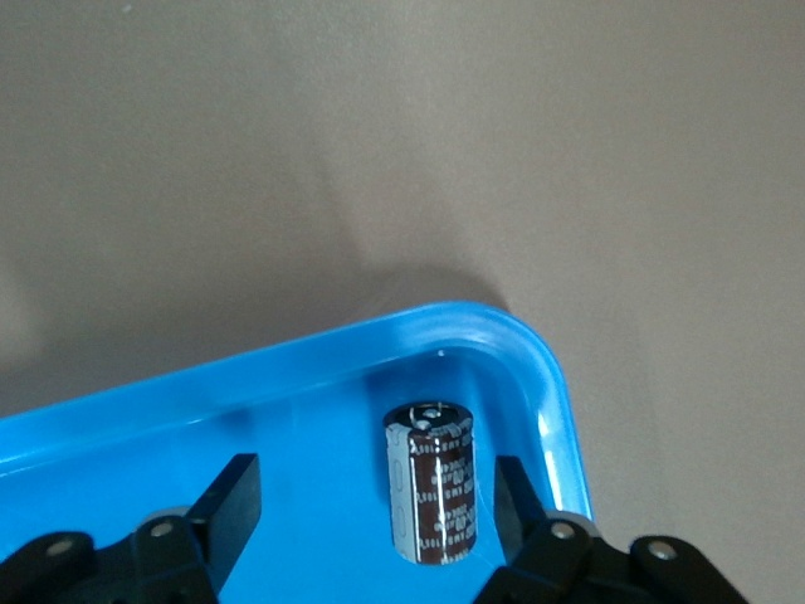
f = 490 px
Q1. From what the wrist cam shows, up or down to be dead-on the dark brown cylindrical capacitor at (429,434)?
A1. up

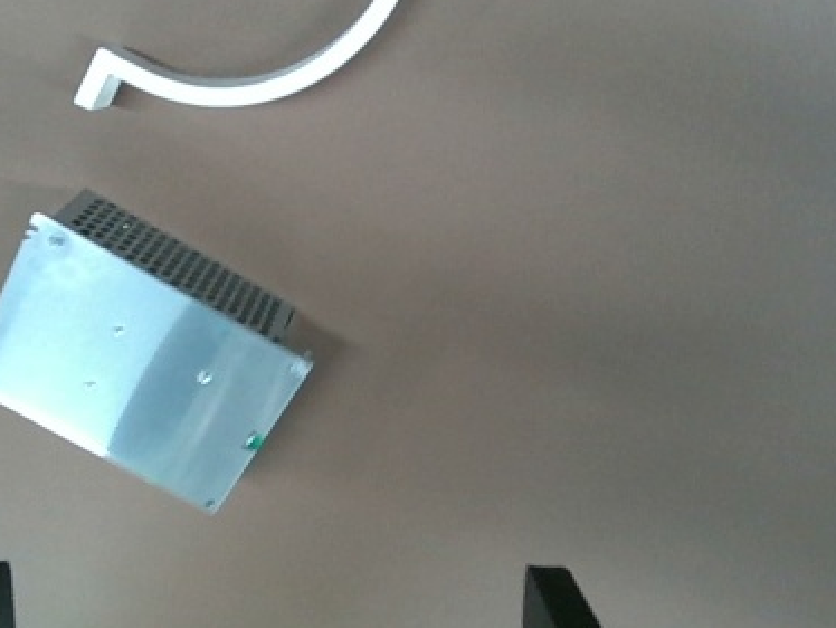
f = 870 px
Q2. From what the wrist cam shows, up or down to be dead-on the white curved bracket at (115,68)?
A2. up

